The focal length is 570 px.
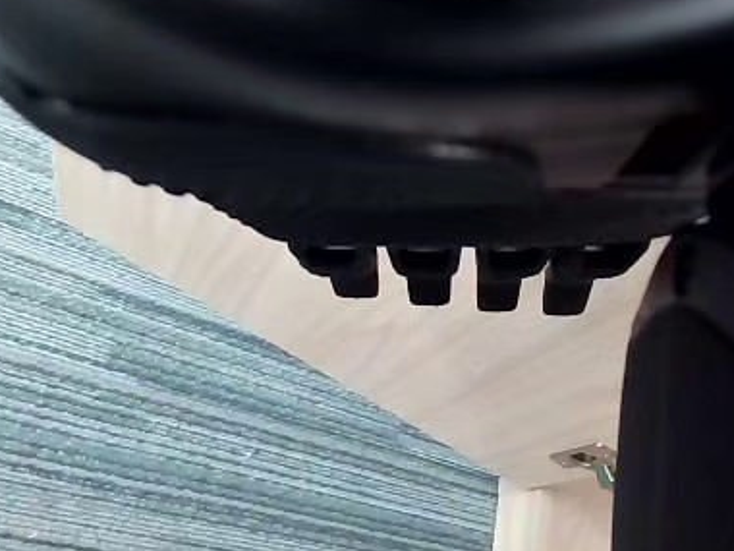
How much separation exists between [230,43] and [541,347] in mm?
283

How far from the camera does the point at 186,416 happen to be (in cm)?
47.3

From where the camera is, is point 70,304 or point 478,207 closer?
point 478,207

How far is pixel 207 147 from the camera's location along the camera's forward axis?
0.165ft

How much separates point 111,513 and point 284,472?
126 mm

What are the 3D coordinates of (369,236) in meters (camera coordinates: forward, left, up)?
(0.066, 0.000, 0.004)

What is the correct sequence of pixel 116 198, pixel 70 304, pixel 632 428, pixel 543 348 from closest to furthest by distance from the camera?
pixel 632 428
pixel 543 348
pixel 116 198
pixel 70 304

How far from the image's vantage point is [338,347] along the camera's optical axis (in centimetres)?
41.9

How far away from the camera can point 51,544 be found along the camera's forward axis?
41.2 centimetres

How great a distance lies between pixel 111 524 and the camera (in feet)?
1.402

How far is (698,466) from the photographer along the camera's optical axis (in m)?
0.040

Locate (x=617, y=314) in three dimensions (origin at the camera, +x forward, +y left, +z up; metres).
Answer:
(0.253, -0.116, -0.017)

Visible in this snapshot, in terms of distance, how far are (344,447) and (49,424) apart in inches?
8.59

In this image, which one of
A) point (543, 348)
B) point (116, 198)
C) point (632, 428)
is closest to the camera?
point (632, 428)

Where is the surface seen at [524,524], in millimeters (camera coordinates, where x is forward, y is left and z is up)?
(497, -146, -233)

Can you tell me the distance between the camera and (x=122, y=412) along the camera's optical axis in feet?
1.508

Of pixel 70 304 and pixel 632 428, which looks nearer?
pixel 632 428

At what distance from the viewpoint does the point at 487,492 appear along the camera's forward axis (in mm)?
537

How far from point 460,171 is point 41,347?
484 millimetres

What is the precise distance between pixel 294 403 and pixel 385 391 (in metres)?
0.095

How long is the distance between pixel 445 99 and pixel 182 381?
47.6 centimetres

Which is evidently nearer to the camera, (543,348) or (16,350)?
(543,348)

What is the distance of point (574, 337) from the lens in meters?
0.281
